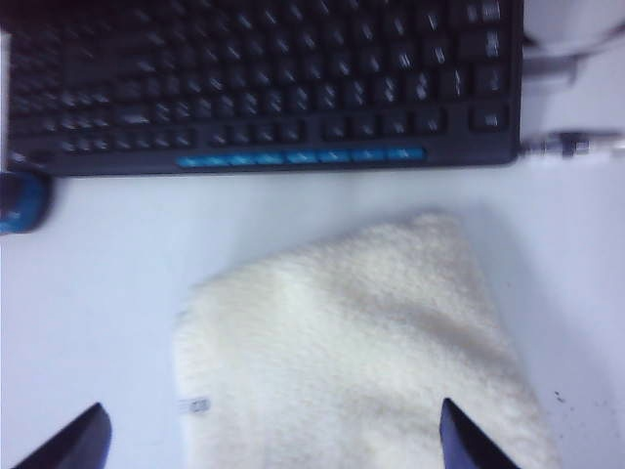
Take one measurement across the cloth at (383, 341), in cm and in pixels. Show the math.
Actual span ≈ 17.9 cm
Edge pixels: (175, 341), (509, 341)
Span in pixels = 509 − 175 = 334 px
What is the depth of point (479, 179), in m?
0.254
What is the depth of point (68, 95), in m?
0.379
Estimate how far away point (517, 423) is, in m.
0.200
